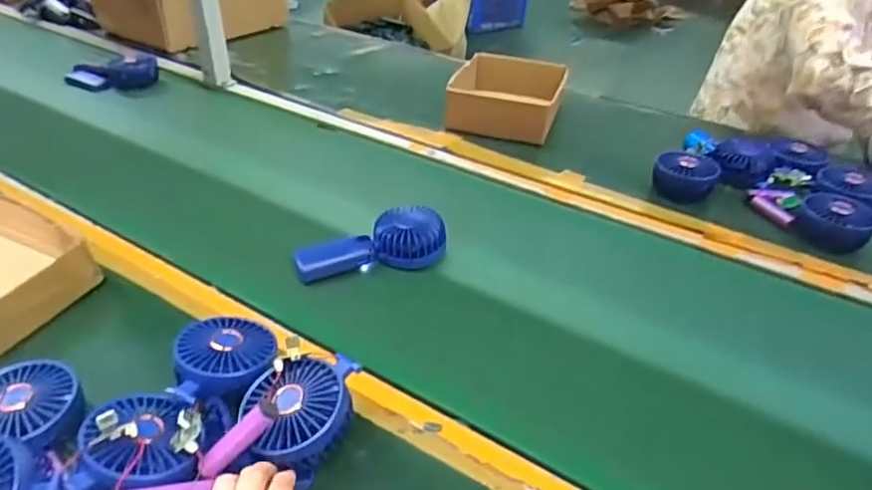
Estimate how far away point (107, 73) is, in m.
1.174
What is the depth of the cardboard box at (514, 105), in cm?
113.1
